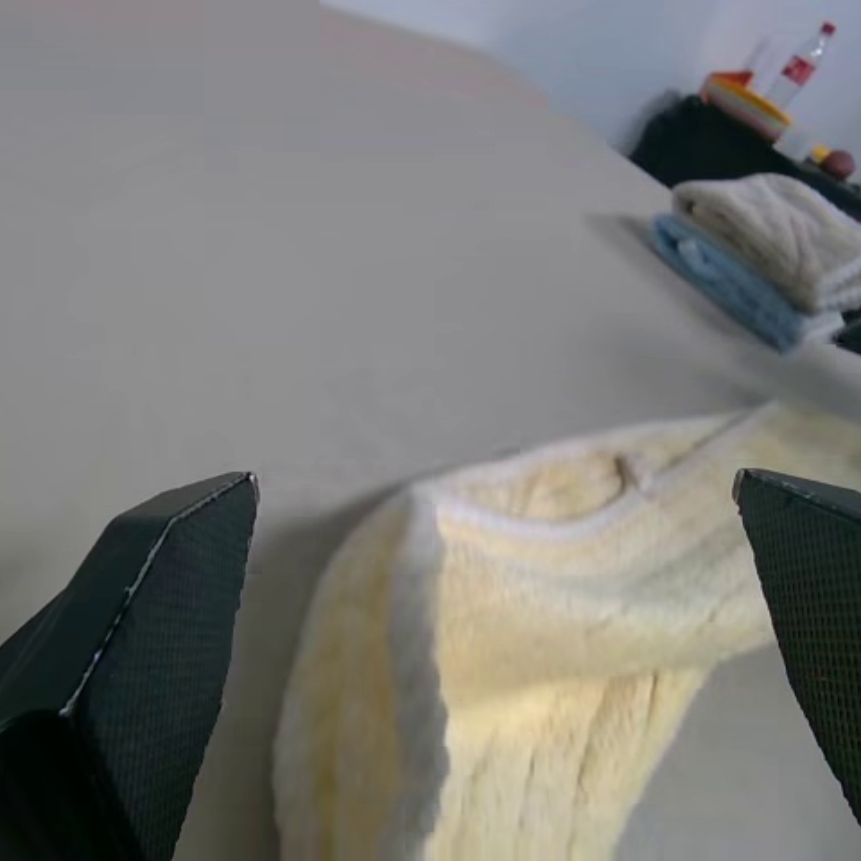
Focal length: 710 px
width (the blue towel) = 36 mm
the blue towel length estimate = 154 mm
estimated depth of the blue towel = 573 mm
